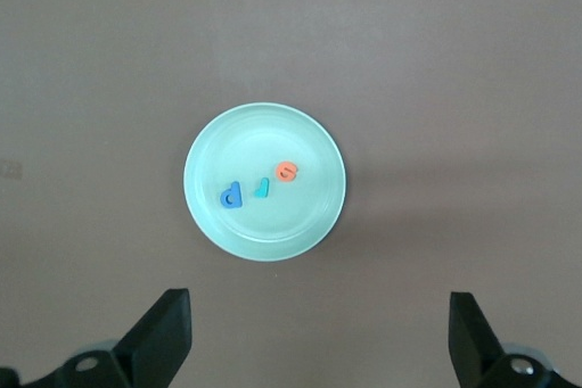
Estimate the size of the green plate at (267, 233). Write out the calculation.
Actual span ≈ 19.9 cm
Opposite edges: (183, 182), (345, 182)
Apparent span = 345 − 183 = 162 px
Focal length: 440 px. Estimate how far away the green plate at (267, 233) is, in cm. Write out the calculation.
Distance from the camera = focal length × actual span / apparent span = 440 × 19.9 / 162 = 54.0 cm
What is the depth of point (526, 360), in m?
0.105
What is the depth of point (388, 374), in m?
0.596
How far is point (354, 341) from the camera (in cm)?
59.1
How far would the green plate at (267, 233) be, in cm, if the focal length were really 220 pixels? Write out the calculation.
Distance from the camera = focal length × actual span / apparent span = 220 × 19.9 / 162 = 27.0 cm
